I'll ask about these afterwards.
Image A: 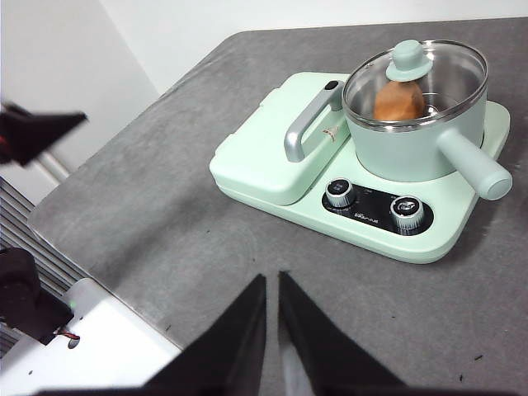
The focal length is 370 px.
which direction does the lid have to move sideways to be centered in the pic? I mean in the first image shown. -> left
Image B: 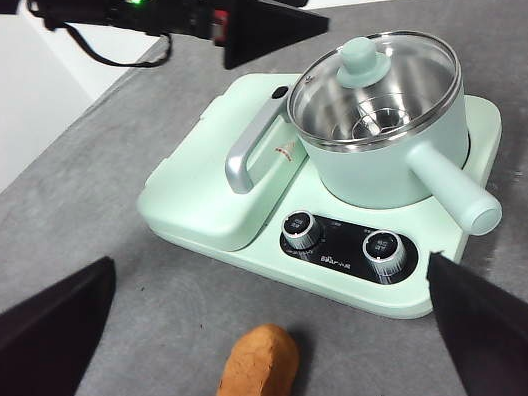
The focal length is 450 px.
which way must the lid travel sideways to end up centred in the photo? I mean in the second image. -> left
